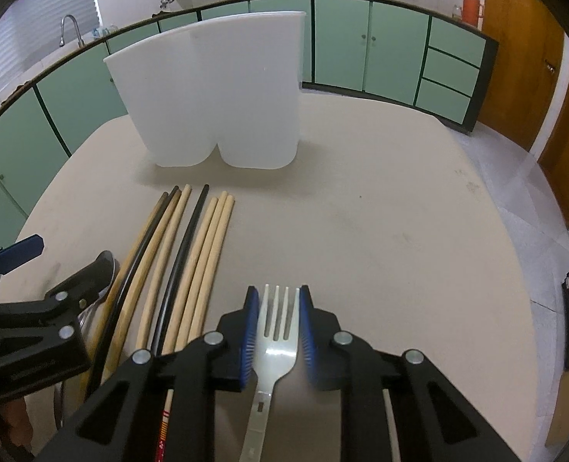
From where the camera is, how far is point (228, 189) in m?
0.175

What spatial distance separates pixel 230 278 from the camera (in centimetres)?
13.2

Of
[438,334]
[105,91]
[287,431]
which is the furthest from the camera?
[105,91]

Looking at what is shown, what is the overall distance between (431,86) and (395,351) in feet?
5.406

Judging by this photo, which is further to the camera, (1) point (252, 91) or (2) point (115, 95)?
(2) point (115, 95)

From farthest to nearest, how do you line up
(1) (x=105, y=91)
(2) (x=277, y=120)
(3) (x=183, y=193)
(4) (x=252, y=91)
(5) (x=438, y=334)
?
1. (1) (x=105, y=91)
2. (3) (x=183, y=193)
3. (2) (x=277, y=120)
4. (4) (x=252, y=91)
5. (5) (x=438, y=334)

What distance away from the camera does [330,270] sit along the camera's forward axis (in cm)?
13.3

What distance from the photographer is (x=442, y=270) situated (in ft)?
0.417

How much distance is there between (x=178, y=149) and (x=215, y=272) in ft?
0.384

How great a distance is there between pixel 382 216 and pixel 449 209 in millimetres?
66

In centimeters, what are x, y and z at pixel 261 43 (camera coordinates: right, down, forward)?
(-1.2, -10.5, 10.1)

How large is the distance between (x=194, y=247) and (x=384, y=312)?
4.69 inches

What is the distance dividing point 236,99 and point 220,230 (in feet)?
0.288

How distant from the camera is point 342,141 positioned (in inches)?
8.19

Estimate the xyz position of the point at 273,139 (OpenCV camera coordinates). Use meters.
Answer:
(-0.008, -0.067, 0.164)

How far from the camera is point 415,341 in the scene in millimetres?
104

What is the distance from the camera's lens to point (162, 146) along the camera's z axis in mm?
178

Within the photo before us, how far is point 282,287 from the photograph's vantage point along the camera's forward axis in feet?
0.419

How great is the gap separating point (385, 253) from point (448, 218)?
0.071 meters

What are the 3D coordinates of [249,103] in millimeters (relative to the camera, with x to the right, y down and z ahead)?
(-22, -84, 138)

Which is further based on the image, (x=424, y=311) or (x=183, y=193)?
(x=183, y=193)

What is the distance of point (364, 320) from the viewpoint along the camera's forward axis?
0.375 feet

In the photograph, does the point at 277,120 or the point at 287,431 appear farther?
the point at 277,120
